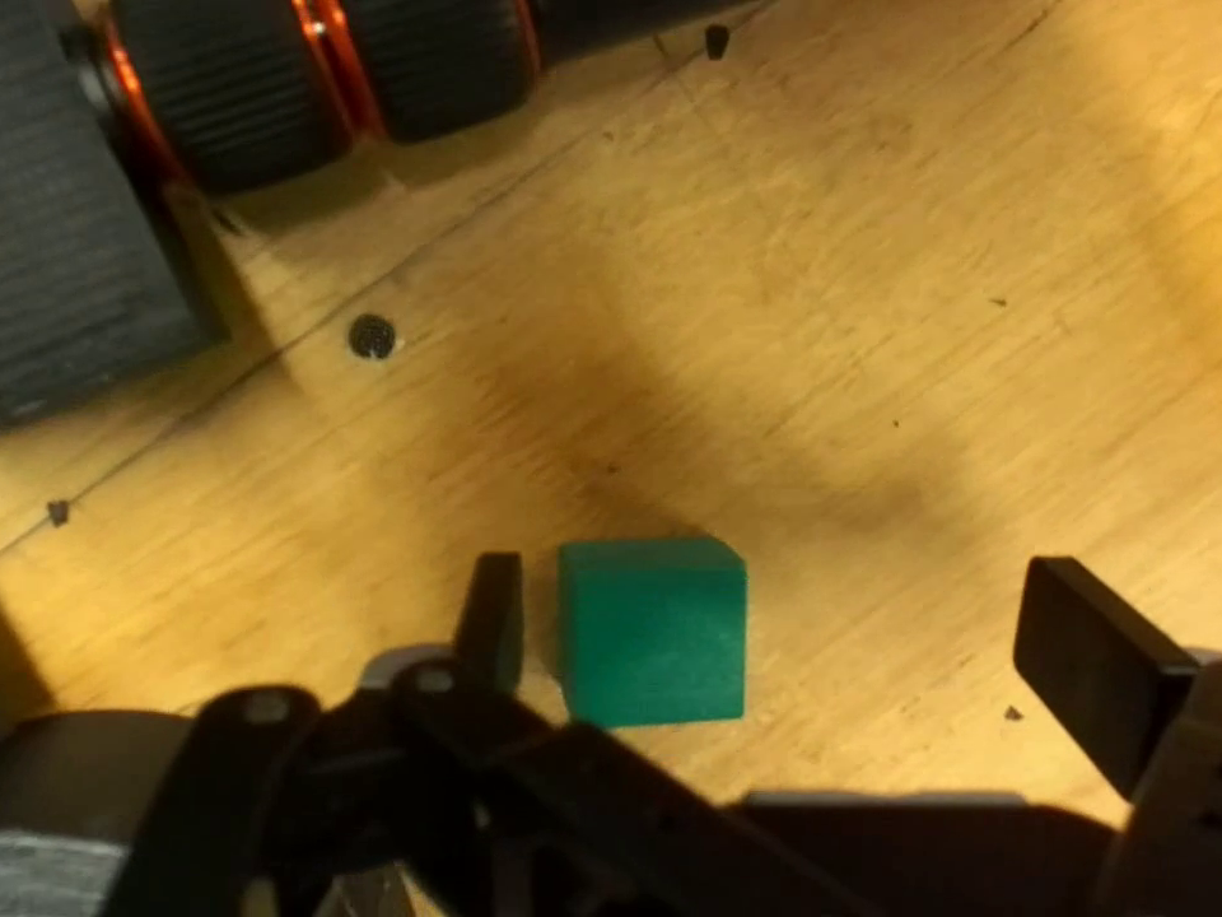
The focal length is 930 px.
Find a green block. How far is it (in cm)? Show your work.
Position in the image: (651, 594)
Opposite edges: (560, 635), (745, 629)
Size in pixels = √((745 − 560)² + (635 − 629)²) = 185 px
True size ≈ 3.5 cm
Distance = focal length × true size / size in pixels = 930 × 3.5 / 185 = 17.6 cm
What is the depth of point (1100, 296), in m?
0.20
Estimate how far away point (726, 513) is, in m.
0.20
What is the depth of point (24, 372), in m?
0.14
